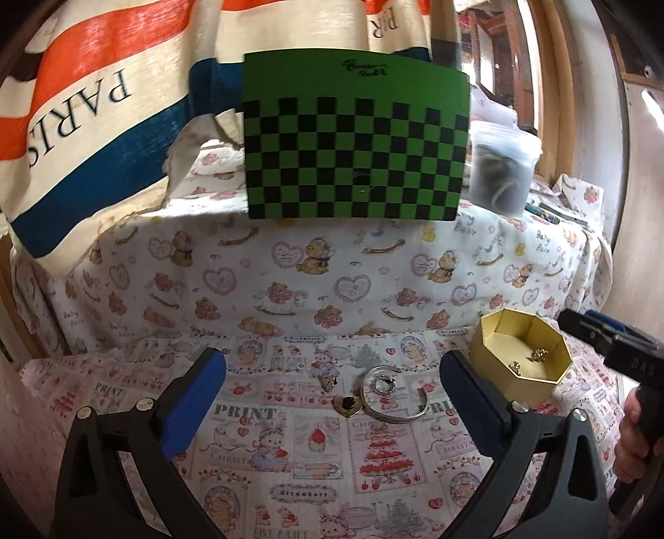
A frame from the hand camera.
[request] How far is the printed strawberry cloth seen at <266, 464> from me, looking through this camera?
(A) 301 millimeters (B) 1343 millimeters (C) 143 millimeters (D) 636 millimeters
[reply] C
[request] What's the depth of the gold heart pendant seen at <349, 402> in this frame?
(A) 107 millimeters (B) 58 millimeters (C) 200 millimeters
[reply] C
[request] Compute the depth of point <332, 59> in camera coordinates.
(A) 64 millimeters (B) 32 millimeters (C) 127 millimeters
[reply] C
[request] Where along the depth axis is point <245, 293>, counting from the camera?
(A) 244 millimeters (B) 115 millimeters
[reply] A
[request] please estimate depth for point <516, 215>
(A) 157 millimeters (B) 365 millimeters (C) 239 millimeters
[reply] C
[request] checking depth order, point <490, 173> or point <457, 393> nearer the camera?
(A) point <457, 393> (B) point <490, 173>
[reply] A
